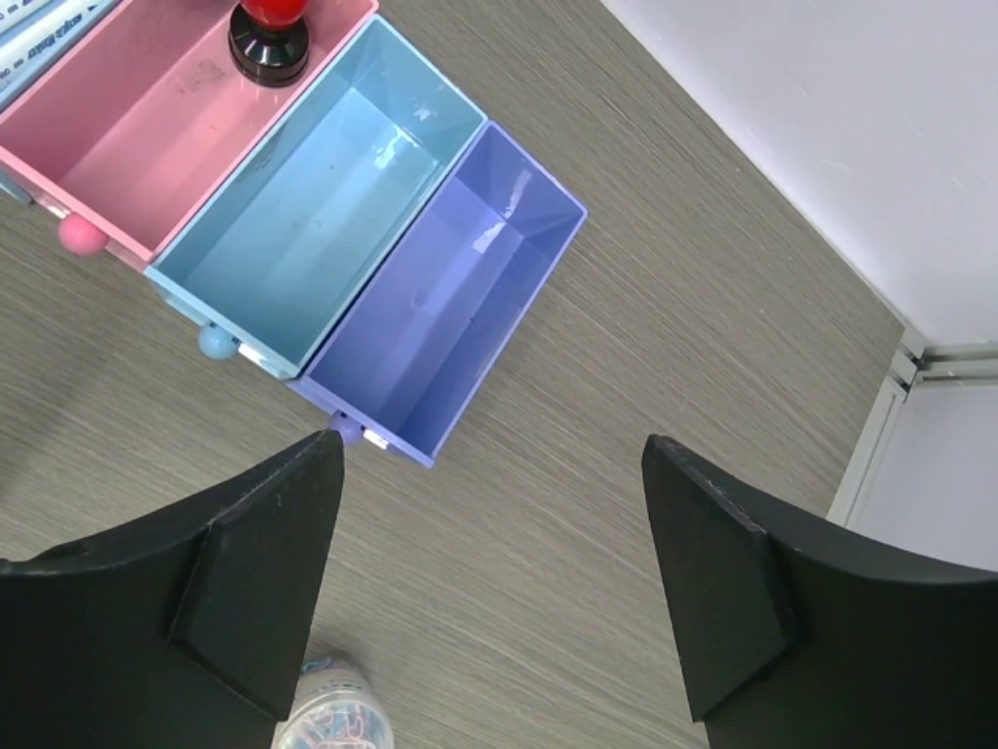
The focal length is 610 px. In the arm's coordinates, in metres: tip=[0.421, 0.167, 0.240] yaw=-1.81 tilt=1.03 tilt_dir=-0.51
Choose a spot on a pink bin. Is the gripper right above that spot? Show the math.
Pink bin: at (127, 136)
Going straight down, the gripper lands at: (368, 440)
Offset right in the image: about -0.115 m
Offset up in the image: about 0.154 m
Image right, in the arm's axes = (cos(yaw), sin(yaw)) = (cos(-1.81), sin(-1.81)) = (-0.237, -0.972)
Image up, in the arm's axes = (-sin(yaw), cos(yaw)) = (0.972, -0.237)
Move = offset right * image right + offset up * image up = -0.115 * (-0.237, -0.972) + 0.154 * (0.972, -0.237) = (0.177, 0.075) m
New position = tip + move = (0.421, 0.167) + (0.177, 0.075) = (0.598, 0.242) m
Length of the move = sqrt(0.177^2 + 0.075^2) = 0.192 m
Lined up (within 0.02 m)? 0.192 >= 0.02, so no
